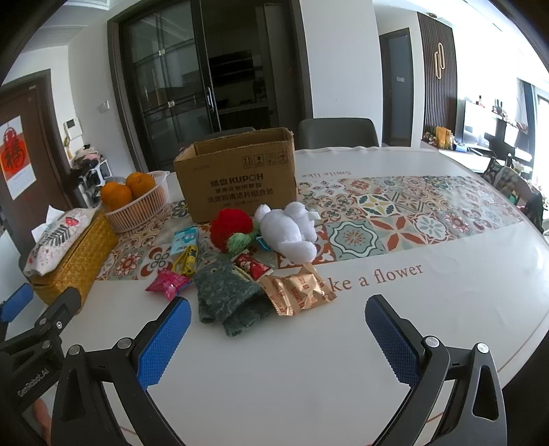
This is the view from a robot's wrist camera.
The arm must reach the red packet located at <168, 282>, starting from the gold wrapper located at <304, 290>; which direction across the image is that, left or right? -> Left.
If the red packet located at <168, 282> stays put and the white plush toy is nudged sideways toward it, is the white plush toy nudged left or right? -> Left.
